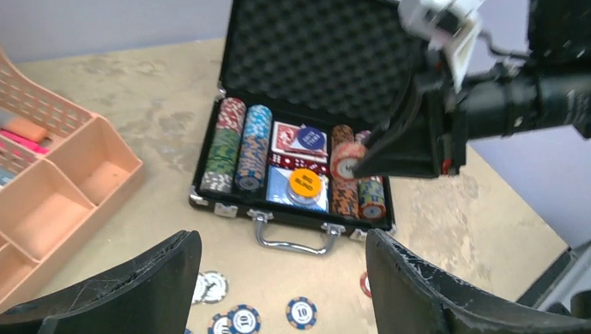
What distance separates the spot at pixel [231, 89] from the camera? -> 0.608m
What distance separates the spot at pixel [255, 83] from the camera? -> 0.607m
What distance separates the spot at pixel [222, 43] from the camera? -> 0.751m
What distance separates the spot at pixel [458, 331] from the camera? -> 0.062m
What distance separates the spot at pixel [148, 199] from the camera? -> 0.494m
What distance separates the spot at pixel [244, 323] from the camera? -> 0.425m
